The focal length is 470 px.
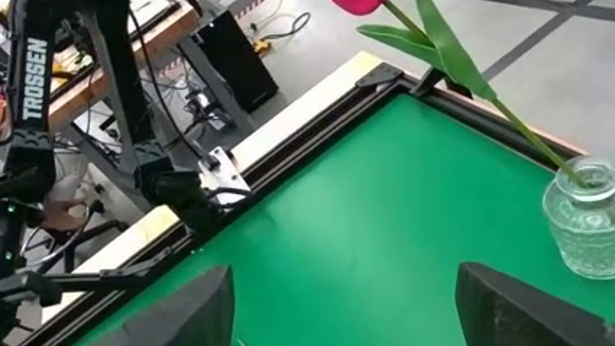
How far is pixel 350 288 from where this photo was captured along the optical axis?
0.53 meters

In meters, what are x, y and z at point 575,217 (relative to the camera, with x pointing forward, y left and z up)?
(0.374, -0.212, -0.036)

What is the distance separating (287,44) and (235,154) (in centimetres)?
279.5

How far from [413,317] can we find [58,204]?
2.77 metres

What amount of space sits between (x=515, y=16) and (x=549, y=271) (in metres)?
2.36

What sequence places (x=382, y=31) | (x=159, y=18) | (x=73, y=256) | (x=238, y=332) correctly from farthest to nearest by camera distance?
(x=73, y=256) → (x=159, y=18) → (x=238, y=332) → (x=382, y=31)

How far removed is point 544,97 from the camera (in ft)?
6.24

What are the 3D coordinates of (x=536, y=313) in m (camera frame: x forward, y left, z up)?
(0.077, -0.038, -0.023)

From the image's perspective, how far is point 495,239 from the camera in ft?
1.60

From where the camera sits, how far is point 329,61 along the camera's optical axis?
300.5 centimetres

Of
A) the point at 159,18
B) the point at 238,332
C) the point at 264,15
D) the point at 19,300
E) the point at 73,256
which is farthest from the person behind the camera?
the point at 264,15

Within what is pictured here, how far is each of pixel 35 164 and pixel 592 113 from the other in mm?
1800

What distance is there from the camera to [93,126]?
7.477 feet

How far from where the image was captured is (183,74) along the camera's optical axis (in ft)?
9.60

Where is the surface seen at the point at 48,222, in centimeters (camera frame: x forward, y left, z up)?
(276.0, 156.1, -29.6)

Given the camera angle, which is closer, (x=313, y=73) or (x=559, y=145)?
(x=559, y=145)

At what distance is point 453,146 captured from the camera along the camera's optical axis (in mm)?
616

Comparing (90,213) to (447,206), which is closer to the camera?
(447,206)

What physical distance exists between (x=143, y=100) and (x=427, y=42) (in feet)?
1.36

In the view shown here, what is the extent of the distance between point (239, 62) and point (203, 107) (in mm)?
380

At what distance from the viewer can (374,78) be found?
0.79 m

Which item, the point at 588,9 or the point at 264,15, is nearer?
the point at 588,9

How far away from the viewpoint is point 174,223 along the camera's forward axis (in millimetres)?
785
